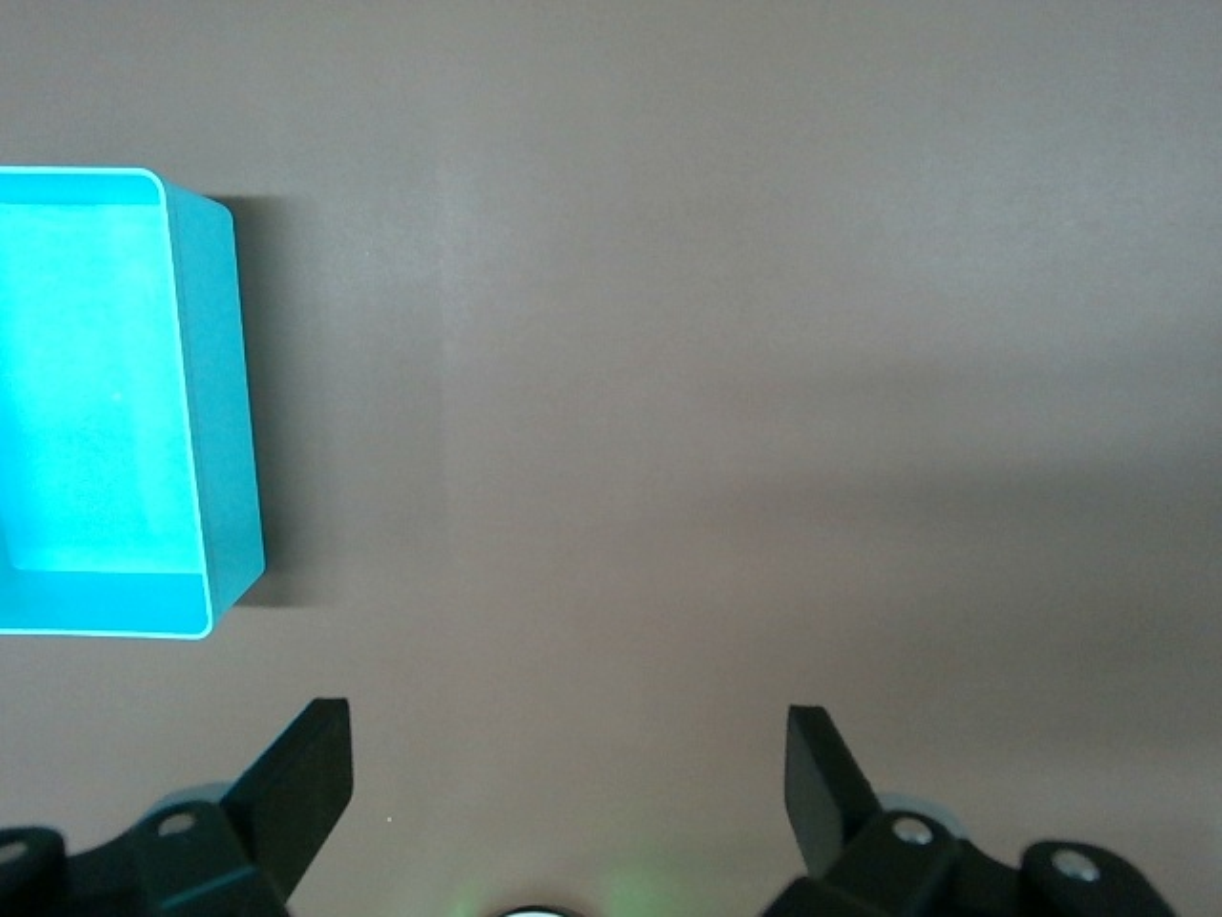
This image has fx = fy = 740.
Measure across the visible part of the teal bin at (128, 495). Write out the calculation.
True size ≈ 32.6 cm
Edge pixels: (131, 169), (131, 635)
Apparent size = 635 - 169 = 466 px
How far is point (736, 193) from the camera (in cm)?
55.3
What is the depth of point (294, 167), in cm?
55.6
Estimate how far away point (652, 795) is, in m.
0.664
